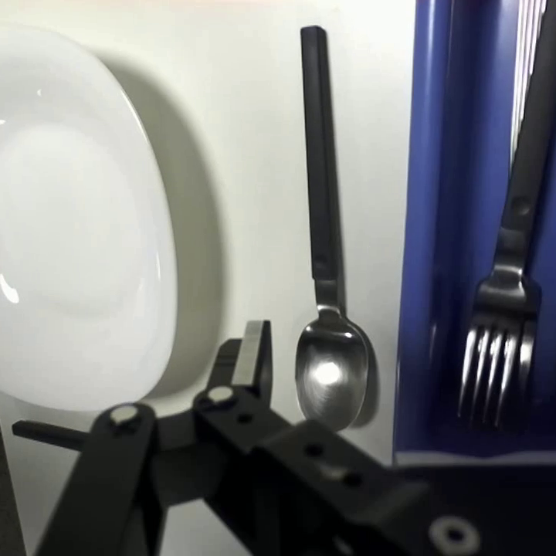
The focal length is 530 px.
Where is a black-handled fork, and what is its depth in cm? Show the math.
Pixel: (493, 404)
Edge pixels: (490, 427), (537, 38)
Size in pixels = sqrt((537 - 490)^2 + (427 - 38)^2) = 392 px
Physical size: about 15.7 cm
Distance = focal length * physical size / size in pixels = 530 * 15.7 / 392 = 21.2 cm
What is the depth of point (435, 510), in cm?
7.5
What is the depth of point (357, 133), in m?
0.238
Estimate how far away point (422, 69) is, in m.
0.178
